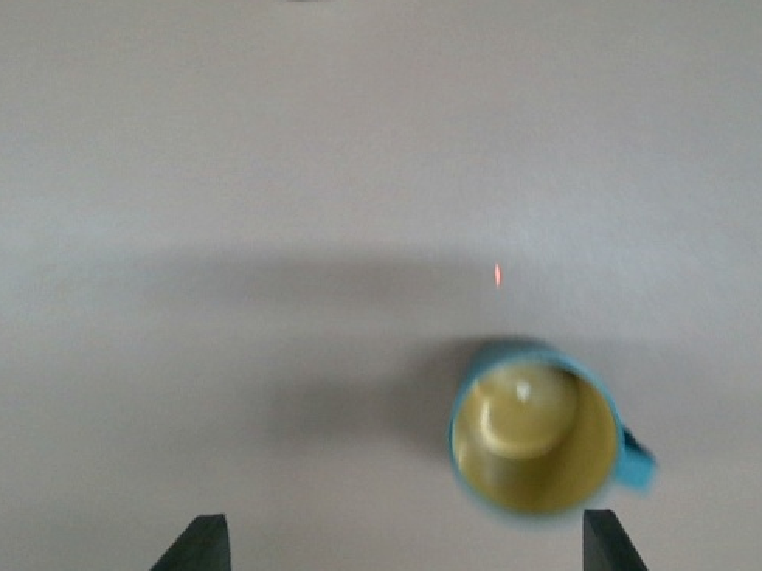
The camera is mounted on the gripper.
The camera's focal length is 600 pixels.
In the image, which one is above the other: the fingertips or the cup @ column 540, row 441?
the cup @ column 540, row 441
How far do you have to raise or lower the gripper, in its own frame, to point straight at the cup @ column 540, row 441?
4.9 cm down
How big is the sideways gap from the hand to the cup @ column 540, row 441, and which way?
7.1 cm to the right
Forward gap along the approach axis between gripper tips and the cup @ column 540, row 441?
20.1 cm
